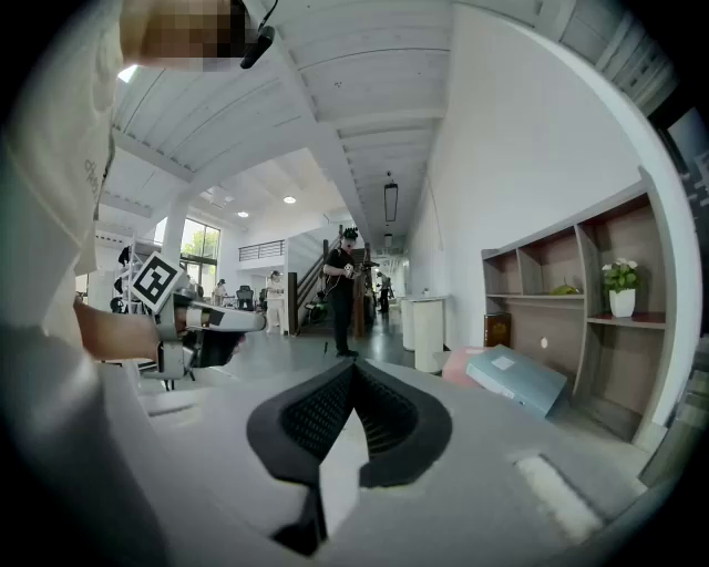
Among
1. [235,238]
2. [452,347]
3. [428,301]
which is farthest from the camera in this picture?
[235,238]

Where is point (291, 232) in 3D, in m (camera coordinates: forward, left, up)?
(4.566, 1.848, 1.300)

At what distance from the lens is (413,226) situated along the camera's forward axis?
11.516ft

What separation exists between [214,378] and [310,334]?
2.003m

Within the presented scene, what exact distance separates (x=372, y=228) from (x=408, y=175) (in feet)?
6.424

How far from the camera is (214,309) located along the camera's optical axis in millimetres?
167

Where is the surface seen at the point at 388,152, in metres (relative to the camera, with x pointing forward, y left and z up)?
(1.819, -0.408, 1.583)

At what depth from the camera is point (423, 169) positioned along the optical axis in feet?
6.953

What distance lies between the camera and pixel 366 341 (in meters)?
2.666

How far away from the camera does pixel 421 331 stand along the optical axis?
1.509 metres

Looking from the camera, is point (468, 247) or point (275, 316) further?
point (275, 316)

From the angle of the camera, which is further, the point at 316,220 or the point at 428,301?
the point at 316,220

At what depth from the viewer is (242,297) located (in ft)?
13.872

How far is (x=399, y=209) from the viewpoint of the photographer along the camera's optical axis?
3.294m

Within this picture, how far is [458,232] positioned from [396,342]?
1868 mm

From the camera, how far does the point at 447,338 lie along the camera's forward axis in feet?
6.125

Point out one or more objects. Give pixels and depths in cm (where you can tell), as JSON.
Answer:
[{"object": "blue folder", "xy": [521, 380]}, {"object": "pink folder", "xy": [464, 364]}, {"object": "brown book", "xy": [497, 329], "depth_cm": 75.5}]

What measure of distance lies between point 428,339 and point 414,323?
19.9cm
